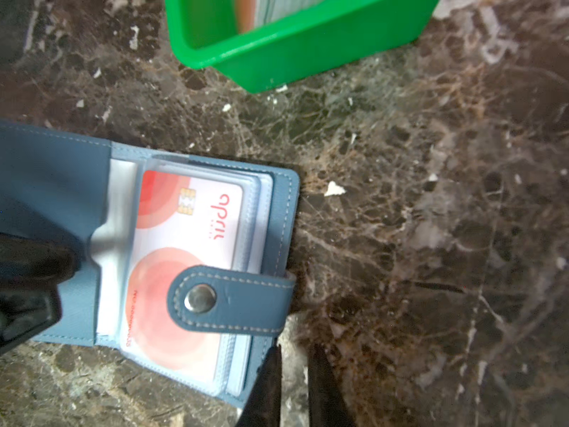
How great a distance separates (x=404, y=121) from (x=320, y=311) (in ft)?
0.272

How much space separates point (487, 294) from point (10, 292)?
0.185 m

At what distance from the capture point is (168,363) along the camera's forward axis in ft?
0.350

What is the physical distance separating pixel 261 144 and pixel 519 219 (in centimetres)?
10.8

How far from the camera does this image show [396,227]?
9.8 centimetres

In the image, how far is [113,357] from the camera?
5.42 inches

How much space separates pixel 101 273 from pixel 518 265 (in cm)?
18.1

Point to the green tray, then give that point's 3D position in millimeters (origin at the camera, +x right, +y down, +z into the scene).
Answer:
(286, 62), at (1, -54, 94)

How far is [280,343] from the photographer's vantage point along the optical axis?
0.110 meters

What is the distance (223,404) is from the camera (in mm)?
117

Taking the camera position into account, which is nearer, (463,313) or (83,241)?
(463,313)

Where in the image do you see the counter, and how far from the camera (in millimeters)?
[472,185], 91 millimeters

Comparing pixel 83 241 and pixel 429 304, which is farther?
pixel 83 241

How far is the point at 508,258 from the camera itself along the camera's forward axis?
87mm

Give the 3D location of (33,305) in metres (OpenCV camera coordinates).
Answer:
(-0.106, 0.036, 0.104)

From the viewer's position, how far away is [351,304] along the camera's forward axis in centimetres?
10.2

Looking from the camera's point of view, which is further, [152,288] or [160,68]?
[160,68]

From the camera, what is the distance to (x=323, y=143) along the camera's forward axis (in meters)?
0.108

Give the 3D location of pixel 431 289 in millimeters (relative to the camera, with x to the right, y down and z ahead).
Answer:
(59, 28, 93)
